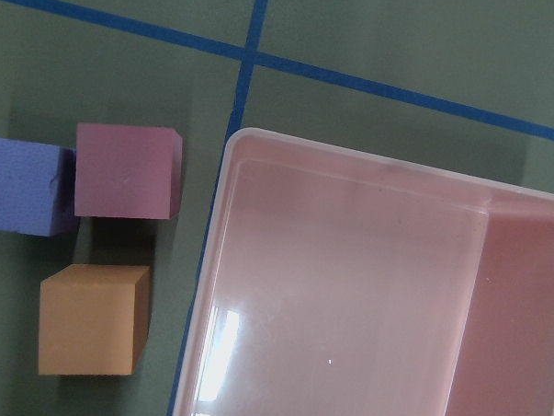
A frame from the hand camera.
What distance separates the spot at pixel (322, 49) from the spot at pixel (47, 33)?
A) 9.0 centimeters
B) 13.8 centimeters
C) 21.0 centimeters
C)
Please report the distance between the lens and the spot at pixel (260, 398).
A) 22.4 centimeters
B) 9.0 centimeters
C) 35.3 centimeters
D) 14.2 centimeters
C)
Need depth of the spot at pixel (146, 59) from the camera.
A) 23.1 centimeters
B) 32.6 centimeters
B)
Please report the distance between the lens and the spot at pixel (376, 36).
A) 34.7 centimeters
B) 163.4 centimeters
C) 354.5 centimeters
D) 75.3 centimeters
A)
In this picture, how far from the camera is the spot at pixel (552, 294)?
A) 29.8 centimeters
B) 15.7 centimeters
A)
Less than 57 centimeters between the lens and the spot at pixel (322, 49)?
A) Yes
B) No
A)
